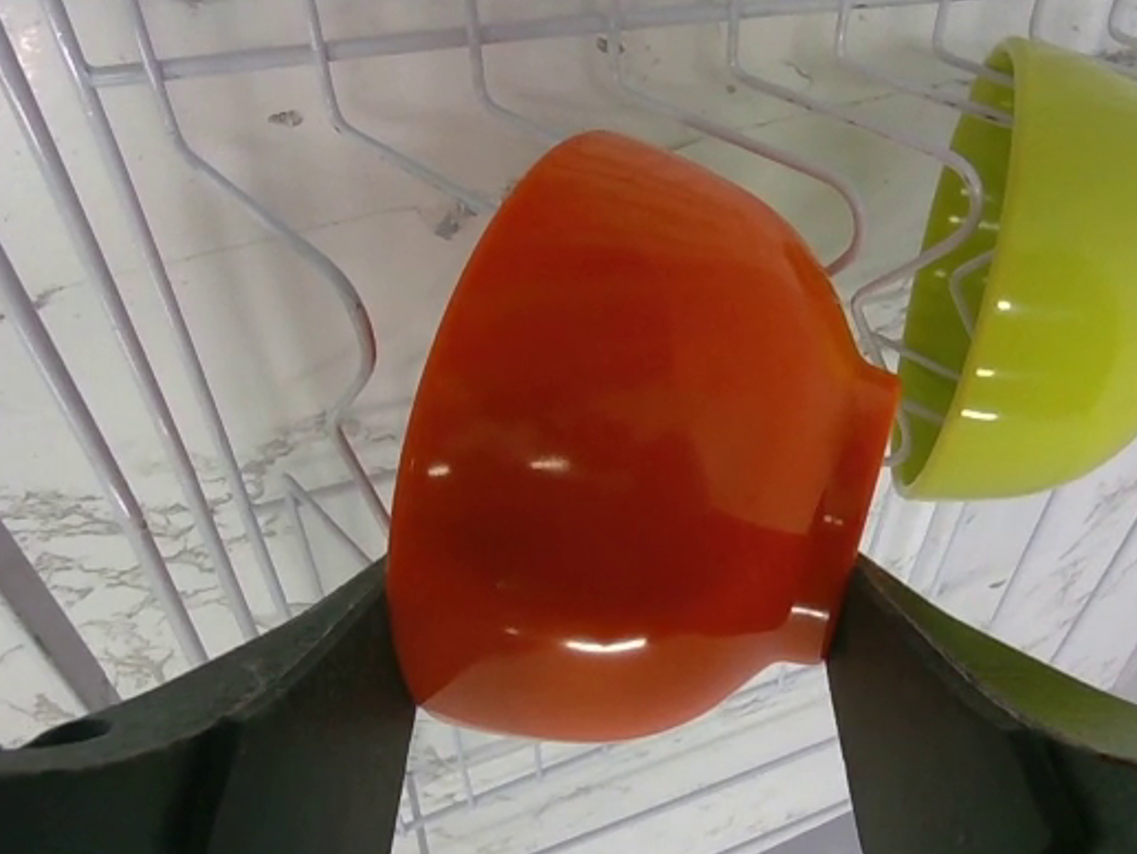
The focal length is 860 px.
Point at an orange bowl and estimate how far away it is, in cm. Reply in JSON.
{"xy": [649, 428], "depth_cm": 11.3}
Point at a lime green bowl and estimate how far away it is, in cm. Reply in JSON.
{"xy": [1105, 302], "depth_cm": 17.3}
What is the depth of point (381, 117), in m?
0.199
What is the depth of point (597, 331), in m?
0.112
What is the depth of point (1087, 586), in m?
0.530
